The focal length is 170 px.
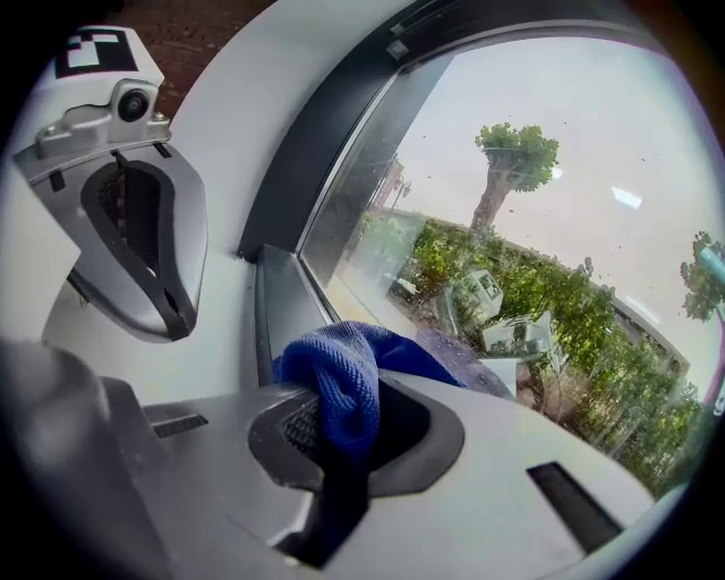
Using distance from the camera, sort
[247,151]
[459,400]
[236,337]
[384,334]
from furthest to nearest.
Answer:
[247,151]
[236,337]
[384,334]
[459,400]

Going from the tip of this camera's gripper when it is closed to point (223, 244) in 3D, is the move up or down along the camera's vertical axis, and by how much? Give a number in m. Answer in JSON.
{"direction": "up", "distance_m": 0.146}

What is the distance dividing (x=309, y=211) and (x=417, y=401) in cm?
39.1

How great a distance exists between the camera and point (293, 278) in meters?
0.285

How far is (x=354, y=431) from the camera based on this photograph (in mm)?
73

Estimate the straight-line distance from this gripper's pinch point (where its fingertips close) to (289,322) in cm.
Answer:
11.5

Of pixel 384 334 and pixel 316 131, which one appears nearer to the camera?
pixel 384 334

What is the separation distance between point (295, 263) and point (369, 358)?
30.2 cm

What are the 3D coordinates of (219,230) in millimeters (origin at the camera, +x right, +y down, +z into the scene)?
(-312, -121, 299)

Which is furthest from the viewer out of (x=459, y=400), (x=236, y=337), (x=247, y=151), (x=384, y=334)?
(x=247, y=151)

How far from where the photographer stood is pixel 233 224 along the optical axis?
309 mm

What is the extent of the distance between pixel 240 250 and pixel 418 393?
412 millimetres

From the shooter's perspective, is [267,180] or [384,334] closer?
[384,334]

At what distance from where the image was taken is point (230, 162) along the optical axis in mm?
250

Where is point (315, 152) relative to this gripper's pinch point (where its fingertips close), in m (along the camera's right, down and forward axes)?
(-0.092, -0.338, 0.197)

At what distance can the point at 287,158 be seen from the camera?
0.946ft

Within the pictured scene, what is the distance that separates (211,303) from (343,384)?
24.2cm

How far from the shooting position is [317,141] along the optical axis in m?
0.294

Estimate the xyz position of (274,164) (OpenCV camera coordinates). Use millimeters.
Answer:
(-180, -249, 286)

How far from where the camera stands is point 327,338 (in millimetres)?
96

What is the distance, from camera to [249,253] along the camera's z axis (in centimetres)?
33.8

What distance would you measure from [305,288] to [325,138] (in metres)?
0.322

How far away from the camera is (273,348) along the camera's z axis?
0.480 ft

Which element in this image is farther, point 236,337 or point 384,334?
point 236,337

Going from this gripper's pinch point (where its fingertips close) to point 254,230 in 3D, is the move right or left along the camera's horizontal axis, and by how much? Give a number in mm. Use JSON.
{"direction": "left", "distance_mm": 226}

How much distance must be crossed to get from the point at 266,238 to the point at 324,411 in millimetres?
372

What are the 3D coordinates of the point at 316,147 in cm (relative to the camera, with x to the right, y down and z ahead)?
(-9.7, -29.4, 30.0)
